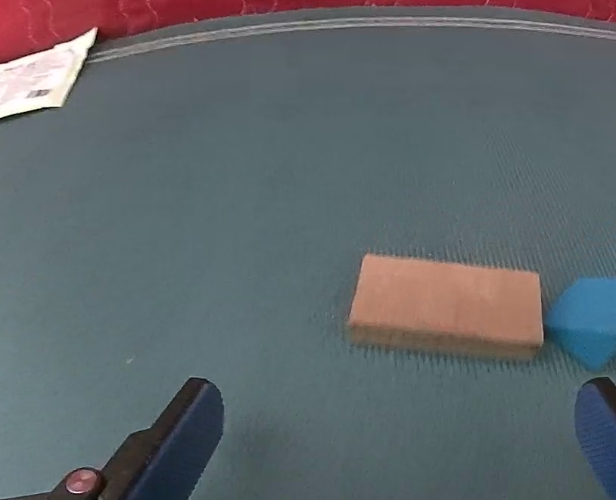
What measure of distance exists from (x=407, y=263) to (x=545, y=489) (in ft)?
0.273

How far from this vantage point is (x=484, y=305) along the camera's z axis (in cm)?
13.6

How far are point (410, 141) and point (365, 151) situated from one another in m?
0.023

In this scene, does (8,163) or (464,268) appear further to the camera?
(8,163)

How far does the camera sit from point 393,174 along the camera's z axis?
0.201 metres

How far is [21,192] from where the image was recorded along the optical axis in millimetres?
225

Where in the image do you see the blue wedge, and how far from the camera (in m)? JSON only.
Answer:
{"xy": [606, 319], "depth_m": 0.120}

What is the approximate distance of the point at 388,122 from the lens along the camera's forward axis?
22.6cm

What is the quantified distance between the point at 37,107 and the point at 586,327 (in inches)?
13.30

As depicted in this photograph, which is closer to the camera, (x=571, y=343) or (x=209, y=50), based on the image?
(x=571, y=343)

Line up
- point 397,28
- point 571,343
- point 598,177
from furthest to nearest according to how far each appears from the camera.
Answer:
point 397,28 → point 598,177 → point 571,343

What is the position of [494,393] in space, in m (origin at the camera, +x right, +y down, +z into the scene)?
(0.056, 0.045, 0.132)

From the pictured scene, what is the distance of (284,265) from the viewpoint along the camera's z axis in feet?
0.572

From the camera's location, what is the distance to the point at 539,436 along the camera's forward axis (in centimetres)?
12.0

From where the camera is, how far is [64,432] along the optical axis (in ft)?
0.453

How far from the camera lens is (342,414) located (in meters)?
0.135

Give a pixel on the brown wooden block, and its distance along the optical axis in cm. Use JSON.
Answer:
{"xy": [446, 312], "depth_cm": 13.7}

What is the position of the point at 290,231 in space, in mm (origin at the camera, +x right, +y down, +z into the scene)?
(-7, -7, 185)

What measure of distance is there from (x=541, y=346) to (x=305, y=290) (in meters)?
0.082
